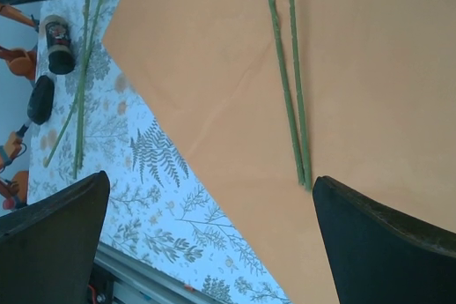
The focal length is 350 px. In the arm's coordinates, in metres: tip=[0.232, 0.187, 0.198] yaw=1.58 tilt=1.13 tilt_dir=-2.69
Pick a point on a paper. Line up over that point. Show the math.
Paper: at (394, 7)
Spot straight below the gripper: (362, 176)
Error right in the image ~ 0.030 m
Error up in the image ~ 0.135 m
Image right, in the arm's axes = (cos(yaw), sin(yaw)) = (cos(1.58), sin(1.58)) = (-0.009, 1.000)
Image up, in the arm's axes = (-sin(yaw), cos(yaw)) = (-1.000, -0.009)
Move = error right * image right + error up * image up = 0.030 * (-0.009, 1.000) + 0.135 * (-1.000, -0.009) = (-0.135, 0.029) m
New position = tip + move = (0.232, 0.187) + (-0.135, 0.029) = (0.097, 0.216) m
Distance to move = sqrt((-0.135)**2 + 0.029**2) = 0.138 m
Lined up already (within 0.02 m)? 0.138 >= 0.02, so no
